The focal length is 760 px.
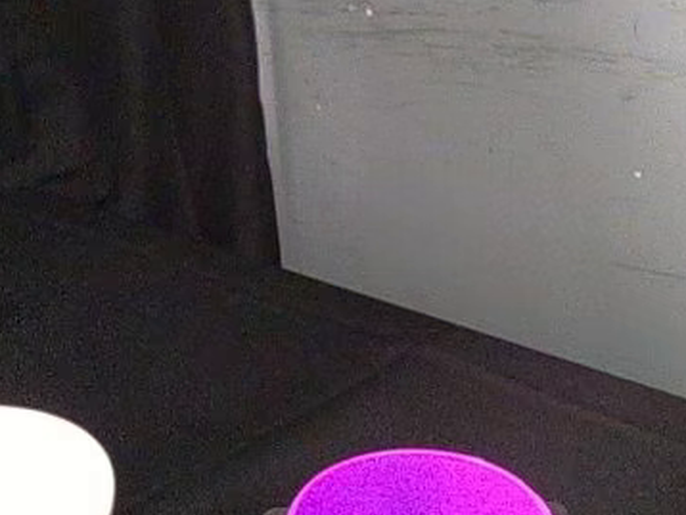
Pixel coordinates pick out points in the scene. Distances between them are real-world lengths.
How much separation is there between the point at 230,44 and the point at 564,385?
0.652 metres

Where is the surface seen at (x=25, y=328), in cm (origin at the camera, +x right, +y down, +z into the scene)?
(-21.2, 4.7, 50.8)

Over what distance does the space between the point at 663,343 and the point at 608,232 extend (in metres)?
0.118

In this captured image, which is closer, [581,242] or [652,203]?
[652,203]

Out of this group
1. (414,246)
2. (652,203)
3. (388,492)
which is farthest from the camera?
(414,246)

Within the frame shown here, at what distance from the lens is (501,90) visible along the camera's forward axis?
74.7cm

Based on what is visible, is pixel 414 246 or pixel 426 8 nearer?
pixel 426 8

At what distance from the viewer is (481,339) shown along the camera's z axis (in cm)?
45.5

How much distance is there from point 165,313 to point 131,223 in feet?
0.705

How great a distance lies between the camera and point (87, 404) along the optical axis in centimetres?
41.4

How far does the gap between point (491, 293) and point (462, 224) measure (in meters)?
0.082

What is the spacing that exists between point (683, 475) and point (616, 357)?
43.7 centimetres

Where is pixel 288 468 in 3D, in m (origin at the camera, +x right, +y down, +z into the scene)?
(-0.025, 0.097, 0.349)

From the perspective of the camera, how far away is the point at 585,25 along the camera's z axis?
0.670m

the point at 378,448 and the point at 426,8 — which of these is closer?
the point at 378,448

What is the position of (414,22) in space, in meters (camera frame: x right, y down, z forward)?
(0.076, -0.249, 0.793)

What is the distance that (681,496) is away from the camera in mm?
317

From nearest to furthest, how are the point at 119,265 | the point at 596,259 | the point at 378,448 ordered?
the point at 378,448 < the point at 119,265 < the point at 596,259

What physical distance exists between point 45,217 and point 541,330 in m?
0.518

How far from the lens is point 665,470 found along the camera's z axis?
334 millimetres

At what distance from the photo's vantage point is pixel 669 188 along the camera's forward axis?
66.0 centimetres

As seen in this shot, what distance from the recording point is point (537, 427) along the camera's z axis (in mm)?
370

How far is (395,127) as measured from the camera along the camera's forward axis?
851 mm
